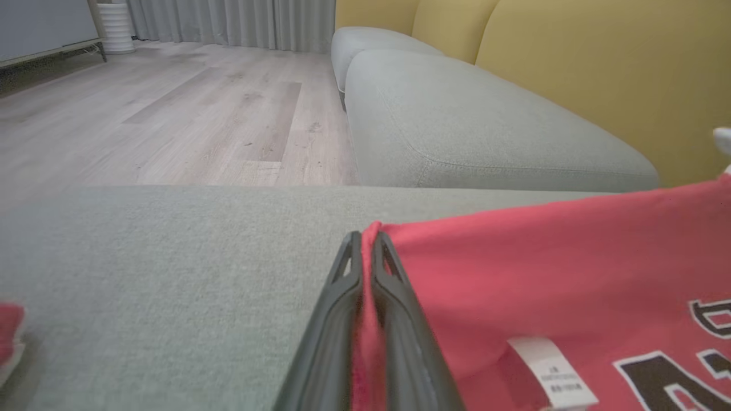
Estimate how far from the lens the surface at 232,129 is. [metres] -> 1.237
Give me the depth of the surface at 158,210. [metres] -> 0.226
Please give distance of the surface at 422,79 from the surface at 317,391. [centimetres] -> 83.7
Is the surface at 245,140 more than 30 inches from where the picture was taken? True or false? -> true
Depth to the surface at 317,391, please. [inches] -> 2.1
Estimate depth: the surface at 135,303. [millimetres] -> 151
